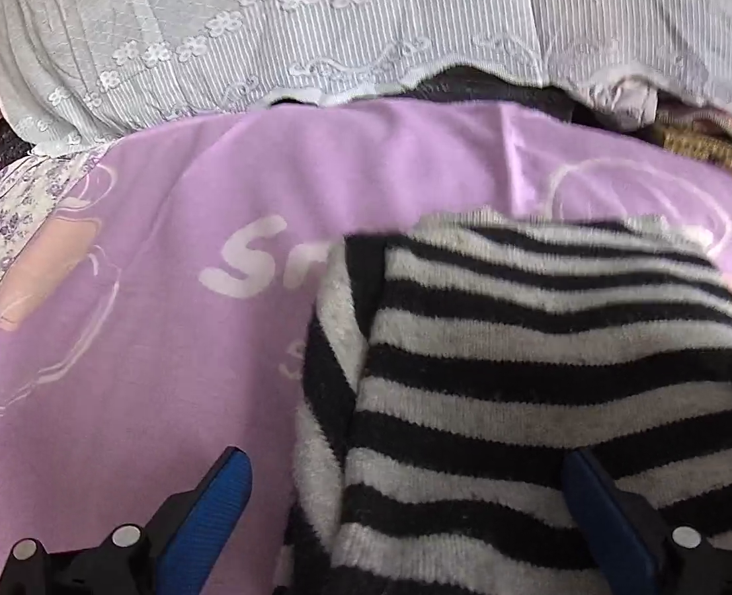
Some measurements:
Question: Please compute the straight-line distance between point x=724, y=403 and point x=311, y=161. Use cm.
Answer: ~29.9cm

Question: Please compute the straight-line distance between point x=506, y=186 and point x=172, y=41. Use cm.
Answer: ~49.6cm

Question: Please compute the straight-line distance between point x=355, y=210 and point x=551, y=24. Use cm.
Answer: ~35.8cm

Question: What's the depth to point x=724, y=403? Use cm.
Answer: Somewhere near 9.0cm.

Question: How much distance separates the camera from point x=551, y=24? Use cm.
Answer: The camera is 35.9cm from point x=551, y=24.

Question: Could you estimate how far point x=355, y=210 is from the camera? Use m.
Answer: The depth is 0.256m.

